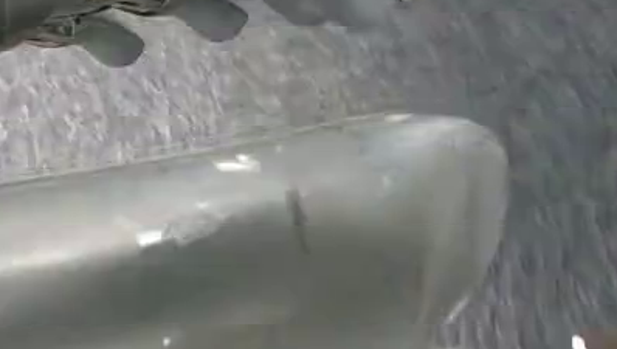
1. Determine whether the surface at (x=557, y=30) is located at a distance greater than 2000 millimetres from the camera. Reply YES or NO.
NO
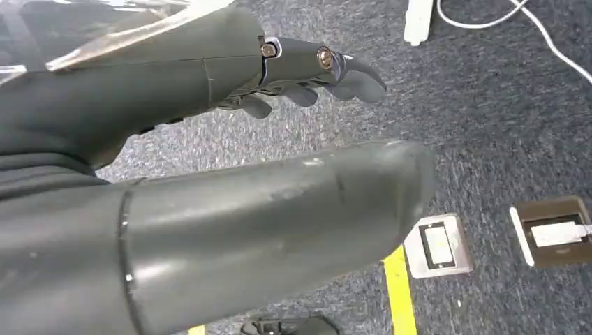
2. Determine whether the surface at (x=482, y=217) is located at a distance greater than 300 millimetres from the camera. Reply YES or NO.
YES
